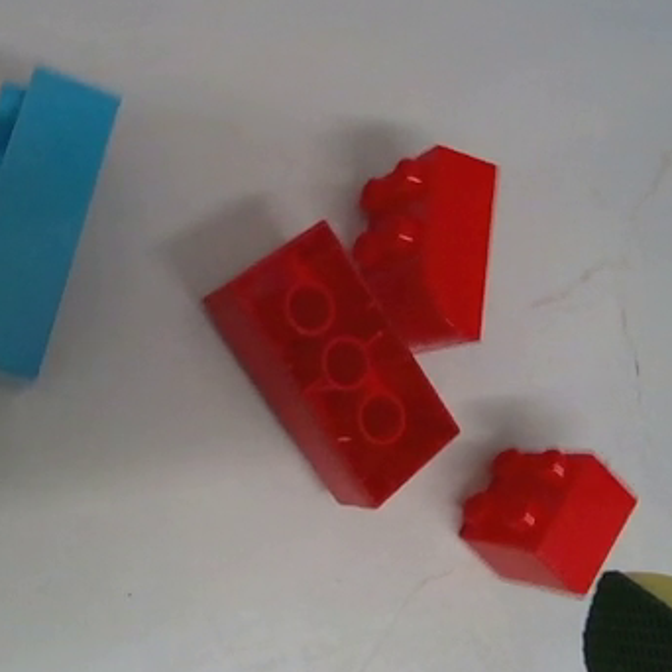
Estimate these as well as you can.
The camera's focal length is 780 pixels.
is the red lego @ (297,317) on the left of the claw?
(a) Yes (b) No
(b) No
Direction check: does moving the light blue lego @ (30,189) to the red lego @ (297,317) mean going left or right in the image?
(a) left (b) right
(b) right
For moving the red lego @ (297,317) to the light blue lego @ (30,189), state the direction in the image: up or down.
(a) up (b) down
(a) up
